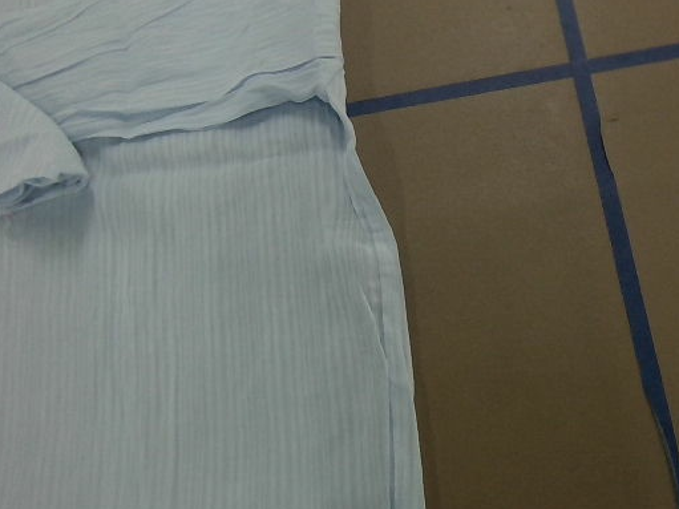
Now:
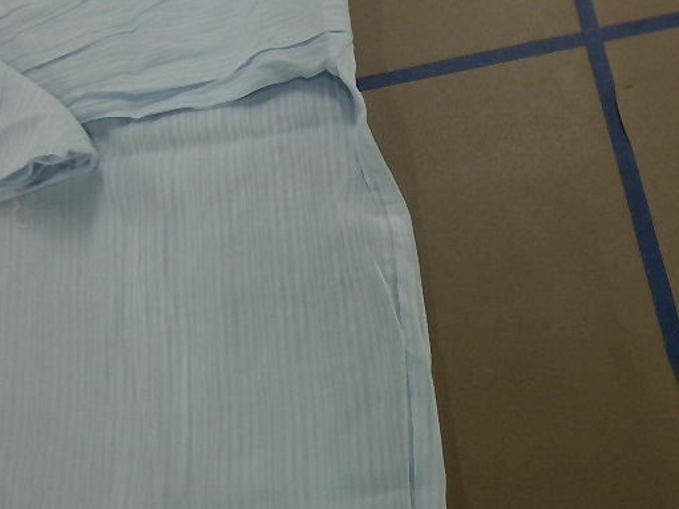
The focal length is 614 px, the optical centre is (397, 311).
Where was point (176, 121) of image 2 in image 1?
[167, 142]
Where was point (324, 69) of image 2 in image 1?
[315, 95]
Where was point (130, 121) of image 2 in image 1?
[122, 141]
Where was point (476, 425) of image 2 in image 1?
[456, 454]
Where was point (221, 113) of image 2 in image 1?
[211, 135]
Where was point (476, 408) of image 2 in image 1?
[456, 437]
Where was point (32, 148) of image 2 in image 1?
[23, 169]
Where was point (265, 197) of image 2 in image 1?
[254, 221]
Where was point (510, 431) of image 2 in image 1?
[490, 460]
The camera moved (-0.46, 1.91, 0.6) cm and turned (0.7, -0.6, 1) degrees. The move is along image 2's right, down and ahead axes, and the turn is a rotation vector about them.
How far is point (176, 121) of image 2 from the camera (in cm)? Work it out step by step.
In image 1: (167, 142)
Lens distortion: small
With the camera's turn undone = (167, 142) rotated by (-0.7, 0.6, -1) degrees = (172, 155)
Parallax in y = 155 - 121 = 34 px
Pixels from centre = 155 - 311 = -156 px
Depth = (focal length · move down - pixels from centre · move ahead) / parallax = (614 · 1.91 - (-156) · 0.6) / 34 = (1172.74 - (-93.6)) / 34 = 1266.34 / 34 = 37.2 cm
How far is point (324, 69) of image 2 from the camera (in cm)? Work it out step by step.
In image 1: (315, 95)
Lens distortion: small
With the camera's turn undone = (315, 95) rotated by (-0.7, 0.6, -1) degrees = (318, 105)
Parallax in y = 105 - 69 = 36 px
Pixels from centre = 105 - 311 = -206 px
Depth = (focal length · move down - pixels from centre · move ahead) / parallax = (614 · 1.91 - (-206) · 0.6) / 36 = (1172.74 - (-123.6)) / 36 = 1296.34 / 36 = 36.0 cm
